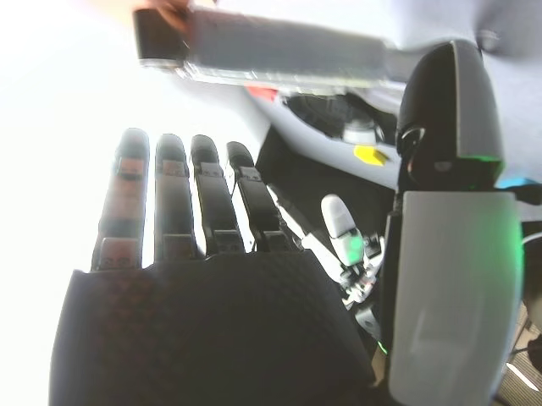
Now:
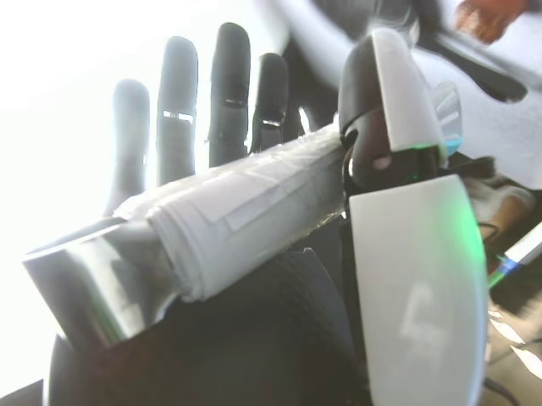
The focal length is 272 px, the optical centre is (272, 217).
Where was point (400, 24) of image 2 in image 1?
[369, 127]
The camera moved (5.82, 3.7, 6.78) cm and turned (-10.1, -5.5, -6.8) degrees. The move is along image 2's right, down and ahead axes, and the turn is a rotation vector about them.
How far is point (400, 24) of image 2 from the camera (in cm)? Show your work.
Match in image 1: (369, 127)
Lens distortion: too large to triangulate
Depth by eye ≈ 29.9 cm
